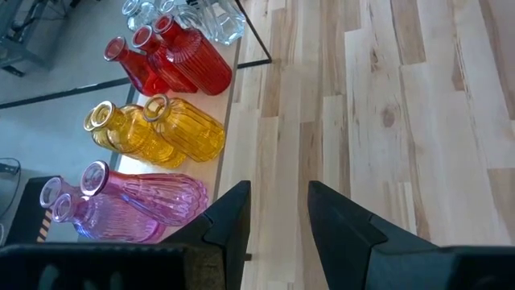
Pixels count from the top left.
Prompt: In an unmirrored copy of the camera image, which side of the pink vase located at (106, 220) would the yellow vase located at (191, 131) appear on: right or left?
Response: right

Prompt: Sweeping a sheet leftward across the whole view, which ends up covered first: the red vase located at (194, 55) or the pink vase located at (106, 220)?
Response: the red vase

